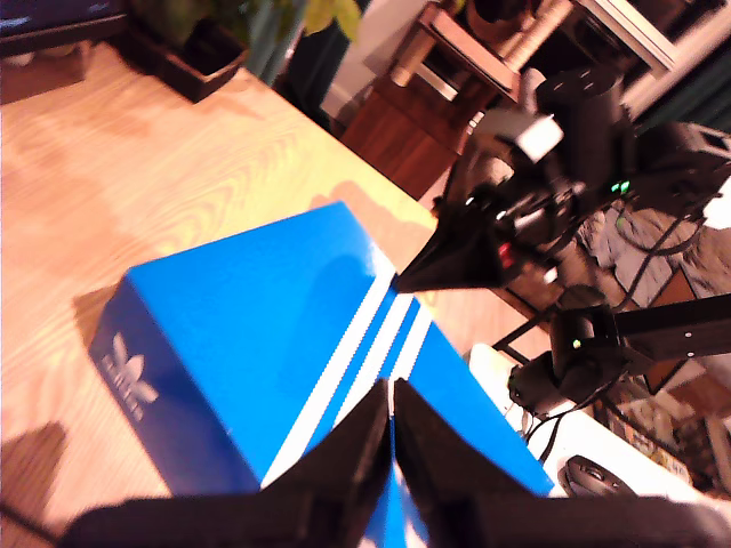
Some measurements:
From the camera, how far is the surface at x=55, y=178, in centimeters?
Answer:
46.0
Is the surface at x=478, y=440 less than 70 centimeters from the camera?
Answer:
Yep
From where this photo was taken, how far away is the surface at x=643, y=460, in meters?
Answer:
0.721
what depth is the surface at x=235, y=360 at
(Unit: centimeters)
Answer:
32.7
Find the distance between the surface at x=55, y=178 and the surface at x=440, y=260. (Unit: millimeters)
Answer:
347
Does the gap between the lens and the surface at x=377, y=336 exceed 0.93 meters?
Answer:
Nope
